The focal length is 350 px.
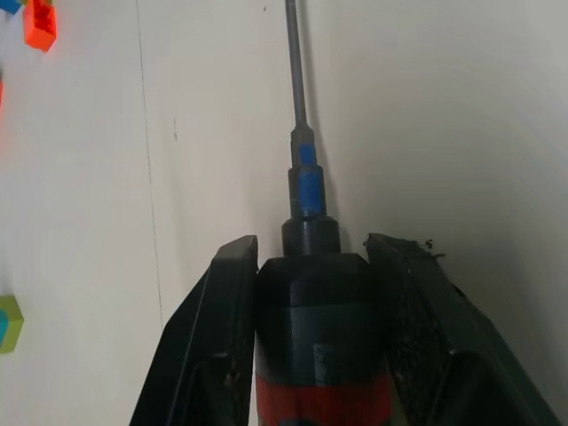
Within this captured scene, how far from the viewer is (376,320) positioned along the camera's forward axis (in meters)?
0.086

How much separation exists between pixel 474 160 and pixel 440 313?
0.135ft

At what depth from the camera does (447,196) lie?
8.7cm

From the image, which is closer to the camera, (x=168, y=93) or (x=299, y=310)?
(x=299, y=310)

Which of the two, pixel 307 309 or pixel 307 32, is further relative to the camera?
pixel 307 32

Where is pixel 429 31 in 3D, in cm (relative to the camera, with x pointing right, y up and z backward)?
(3.9, 5.0, -9.4)

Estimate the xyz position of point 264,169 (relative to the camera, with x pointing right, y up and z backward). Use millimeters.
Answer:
(-7, 16, -123)

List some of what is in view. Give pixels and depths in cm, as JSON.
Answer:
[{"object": "electric screwdriver", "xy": [318, 356], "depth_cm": 7.9}]

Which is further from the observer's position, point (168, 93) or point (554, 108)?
point (168, 93)

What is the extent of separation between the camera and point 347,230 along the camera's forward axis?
98 millimetres

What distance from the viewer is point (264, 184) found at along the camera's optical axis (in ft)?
0.399

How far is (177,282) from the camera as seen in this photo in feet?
0.519

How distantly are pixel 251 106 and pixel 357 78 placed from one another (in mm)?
43

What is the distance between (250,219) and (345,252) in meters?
0.041

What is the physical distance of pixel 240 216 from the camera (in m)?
0.129

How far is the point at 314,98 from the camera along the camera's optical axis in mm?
113

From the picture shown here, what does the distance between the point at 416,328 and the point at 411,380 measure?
1.1 centimetres

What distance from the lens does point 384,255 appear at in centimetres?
8.8
